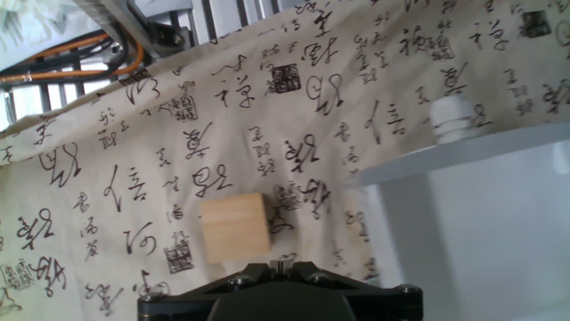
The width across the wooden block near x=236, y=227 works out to 0.060 m.
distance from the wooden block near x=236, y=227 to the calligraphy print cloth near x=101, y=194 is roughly 0.166 m
